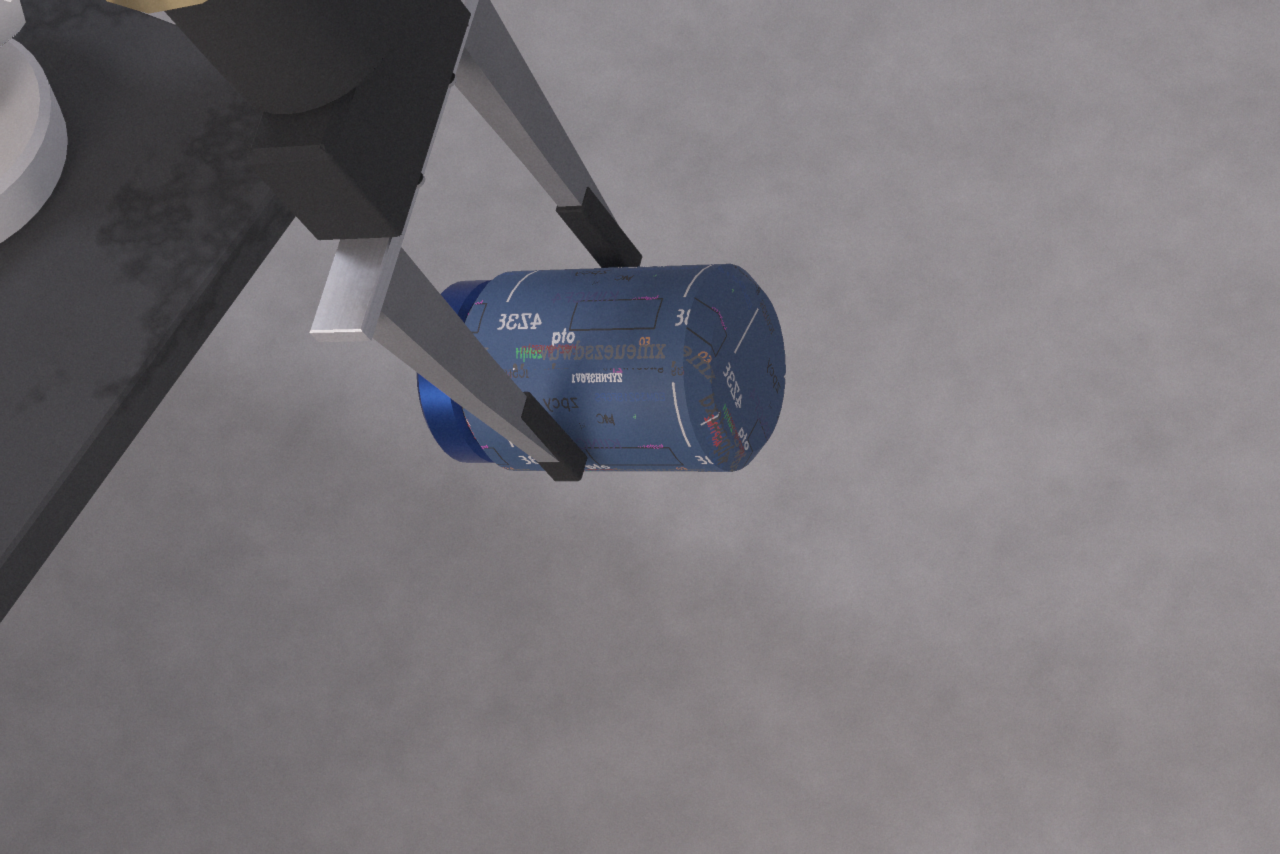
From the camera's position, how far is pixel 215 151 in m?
1.372

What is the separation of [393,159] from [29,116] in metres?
0.582

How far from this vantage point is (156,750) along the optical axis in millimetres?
2000

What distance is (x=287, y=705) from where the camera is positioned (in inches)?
79.00

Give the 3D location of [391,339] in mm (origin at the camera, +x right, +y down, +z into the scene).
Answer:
(-70, -25, 837)

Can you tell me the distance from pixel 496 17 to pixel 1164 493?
1.219 meters

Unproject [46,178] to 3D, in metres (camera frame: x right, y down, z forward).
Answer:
(-0.270, -0.113, 1.357)

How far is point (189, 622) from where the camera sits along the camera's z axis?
205.1 cm

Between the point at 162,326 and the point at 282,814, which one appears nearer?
the point at 162,326

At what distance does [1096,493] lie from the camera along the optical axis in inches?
79.56

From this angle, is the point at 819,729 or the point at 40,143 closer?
the point at 40,143

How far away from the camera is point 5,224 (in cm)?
134.7

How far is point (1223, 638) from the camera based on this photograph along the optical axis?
1950 millimetres

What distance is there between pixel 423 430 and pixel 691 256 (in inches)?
9.27

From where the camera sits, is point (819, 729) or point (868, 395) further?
point (868, 395)

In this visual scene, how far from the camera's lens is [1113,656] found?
1.953m

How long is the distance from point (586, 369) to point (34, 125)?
0.523m

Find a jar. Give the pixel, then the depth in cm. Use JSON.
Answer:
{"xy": [625, 365], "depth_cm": 90.1}
